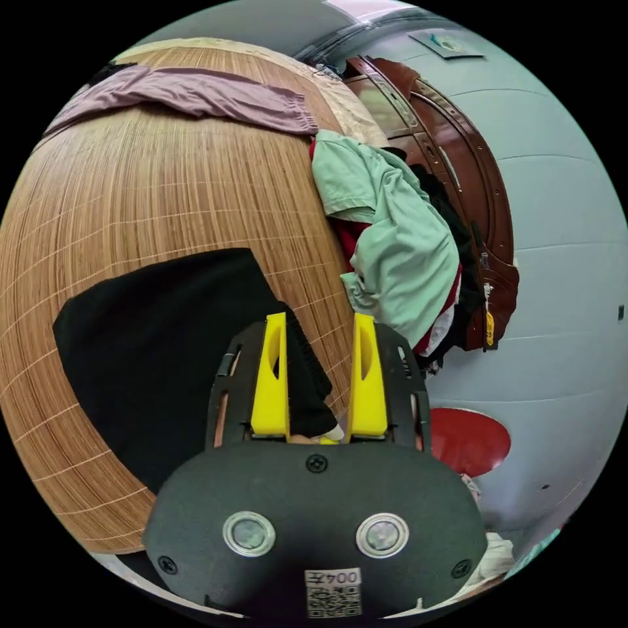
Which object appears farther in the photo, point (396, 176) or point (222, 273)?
point (396, 176)

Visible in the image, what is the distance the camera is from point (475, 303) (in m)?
0.459

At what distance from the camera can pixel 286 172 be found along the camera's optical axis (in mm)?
303

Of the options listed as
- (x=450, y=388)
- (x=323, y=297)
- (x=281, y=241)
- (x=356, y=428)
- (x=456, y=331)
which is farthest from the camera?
(x=450, y=388)

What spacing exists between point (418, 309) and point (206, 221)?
41.7 cm

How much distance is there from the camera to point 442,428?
3.294 ft

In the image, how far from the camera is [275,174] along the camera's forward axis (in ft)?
0.933

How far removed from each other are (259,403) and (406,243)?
1.094 ft

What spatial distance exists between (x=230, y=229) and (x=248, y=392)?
24.4 cm

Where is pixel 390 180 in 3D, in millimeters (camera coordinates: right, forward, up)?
(158, 306, 295)

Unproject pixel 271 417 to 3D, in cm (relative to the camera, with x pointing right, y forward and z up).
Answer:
(-1.7, 6.4, -3.7)

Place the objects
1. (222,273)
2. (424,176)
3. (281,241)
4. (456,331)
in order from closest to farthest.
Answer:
(222,273), (281,241), (424,176), (456,331)

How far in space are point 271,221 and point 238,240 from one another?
73 millimetres

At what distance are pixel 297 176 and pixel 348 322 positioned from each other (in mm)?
332

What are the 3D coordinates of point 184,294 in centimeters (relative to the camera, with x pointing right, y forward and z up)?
(-14.4, 17.1, 2.8)

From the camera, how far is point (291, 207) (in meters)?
0.308

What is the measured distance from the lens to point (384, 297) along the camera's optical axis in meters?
0.331

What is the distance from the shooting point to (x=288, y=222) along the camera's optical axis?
0.996ft

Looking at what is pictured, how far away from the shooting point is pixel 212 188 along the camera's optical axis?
20.7 cm

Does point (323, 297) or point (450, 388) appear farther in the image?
point (450, 388)

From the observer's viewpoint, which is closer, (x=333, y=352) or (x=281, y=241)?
(x=281, y=241)

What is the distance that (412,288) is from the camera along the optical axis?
0.344m

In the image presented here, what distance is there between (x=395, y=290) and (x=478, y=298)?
39.1 cm
